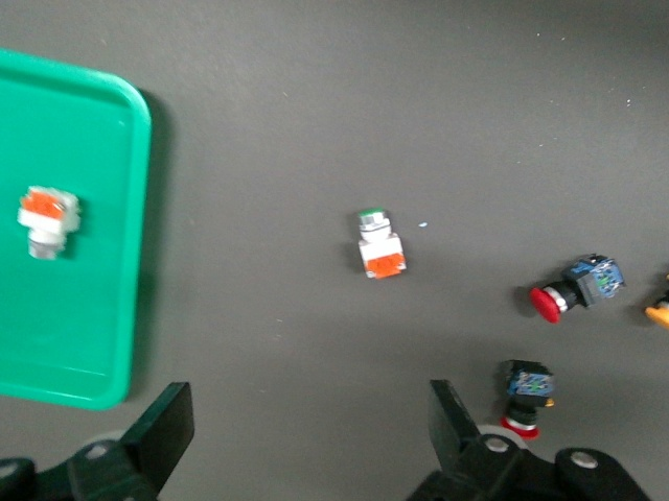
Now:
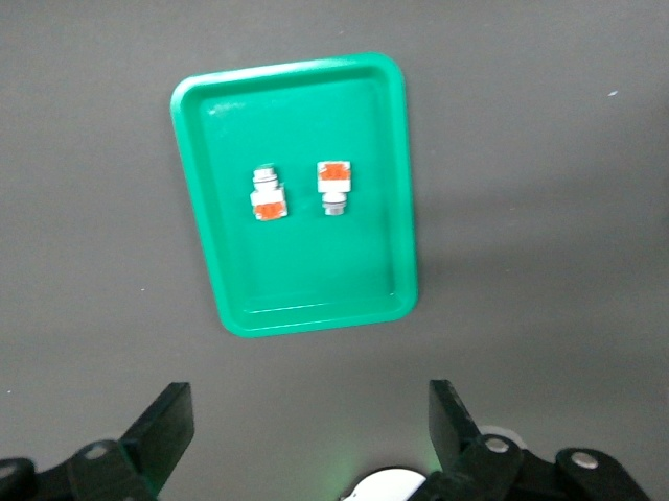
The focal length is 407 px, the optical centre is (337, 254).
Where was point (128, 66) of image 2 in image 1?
out of view
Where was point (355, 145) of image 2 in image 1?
[97, 180]
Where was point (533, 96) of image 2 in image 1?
[326, 195]
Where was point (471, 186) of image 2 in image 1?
[232, 276]
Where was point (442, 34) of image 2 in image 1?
[228, 86]
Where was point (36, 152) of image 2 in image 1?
out of view
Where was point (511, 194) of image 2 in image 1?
[279, 302]
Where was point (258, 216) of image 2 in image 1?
out of view
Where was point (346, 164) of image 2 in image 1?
[66, 199]
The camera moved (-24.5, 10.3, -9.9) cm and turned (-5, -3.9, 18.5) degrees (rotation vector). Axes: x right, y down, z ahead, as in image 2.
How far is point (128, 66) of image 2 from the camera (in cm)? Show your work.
In image 1: out of view, so can't triangulate
Estimated depth ≈ 46.3 cm
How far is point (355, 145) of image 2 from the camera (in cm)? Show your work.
In image 1: (97, 180)
Lens distortion: small
With the camera's turn undone = (97, 180) rotated by (5, 3.9, -18.5) degrees = (114, 221)
Disparity in x = 114 − 355 = -241 px
Pixels from centre = 114 − 337 = -223 px
Depth = (focal length × move right − pixels from centre × move ahead) / disparity = (407 × (-24.5) − (-223) × (-9.9)) / (-241) = (-9971.5 − 2207.7) / (-241) = -12179.2 / (-241) = 50.5 cm
